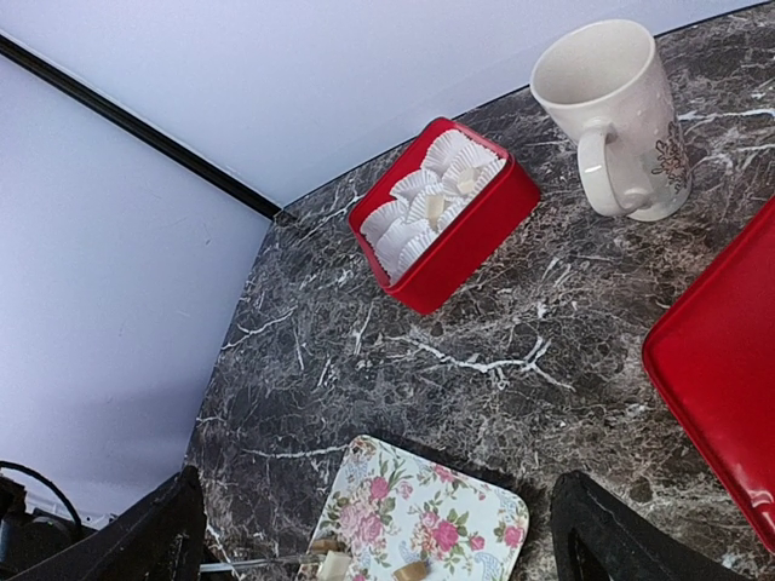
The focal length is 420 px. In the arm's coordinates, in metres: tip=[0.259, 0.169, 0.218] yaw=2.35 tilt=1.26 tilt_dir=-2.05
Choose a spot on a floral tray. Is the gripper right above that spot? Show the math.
Floral tray: pixel (400, 508)
Spot straight below the gripper: (606, 520)
Gap right in the picture ≈ -0.177 m
Gap up in the picture ≈ 0.043 m
Picture right, in the arm's axes = (cos(yaw), sin(yaw)) = (cos(2.35), sin(2.35)) = (-0.703, 0.711)
Picture up, in the arm's axes = (-sin(yaw), cos(yaw)) = (-0.711, -0.703)
Move = gap right × picture right + gap up × picture up = -0.177 × (-0.703, 0.711) + 0.043 × (-0.711, -0.703) = (0.094, -0.156) m
Goal = tip + move = (0.259, 0.169) + (0.094, -0.156) = (0.353, 0.013) m
Length of the move = √(0.094² + (-0.156)²) = 0.182 m
Lined up (within 0.02 m)? 0.182 ≥ 0.02, so no
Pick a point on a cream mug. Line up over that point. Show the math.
Cream mug: pixel (598, 81)
Spot straight below the gripper: (606, 520)
Gap right in the picture ≈ 0.126 m
Gap up in the picture ≈ 0.261 m
Picture right, in the arm's axes = (cos(yaw), sin(yaw)) = (cos(2.35), sin(2.35)) = (-0.703, 0.711)
Picture up, in the arm's axes = (-sin(yaw), cos(yaw)) = (-0.711, -0.703)
Move = gap right × picture right + gap up × picture up = 0.126 × (-0.703, 0.711) + 0.261 × (-0.711, -0.703) = (-0.274, -0.094) m
Goal = tip + move = (0.259, 0.169) + (-0.274, -0.094) = (-0.015, 0.075) m
Length of the move = √((-0.274)² + (-0.094)²) = 0.290 m
Lined up before the move (within 0.02 m)? 0.290 ≥ 0.02, so no
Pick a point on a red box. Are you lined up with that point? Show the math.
Red box: pixel (510, 196)
Spot straight below the gripper: (606, 520)
Gap right in the picture ≈ 0.005 m (measured in the arm's xy plane; from this camera angle, the point appears left of the landing spot)
Gap up in the picture ≈ 0.282 m
Picture right, in the arm's axes = (cos(yaw), sin(yaw)) = (cos(2.35), sin(2.35)) = (-0.703, 0.711)
Picture up, in the arm's axes = (-sin(yaw), cos(yaw)) = (-0.711, -0.703)
Move = gap right × picture right + gap up × picture up = 0.005 × (-0.703, 0.711) + 0.282 × (-0.711, -0.703) = (-0.204, -0.195) m
Goal = tip + move = (0.259, 0.169) + (-0.204, -0.195) = (0.055, -0.026) m
Length of the move = √((-0.204)² + (-0.195)²) = 0.282 m
Lined up (within 0.02 m)? 0.282 ≥ 0.02, so no
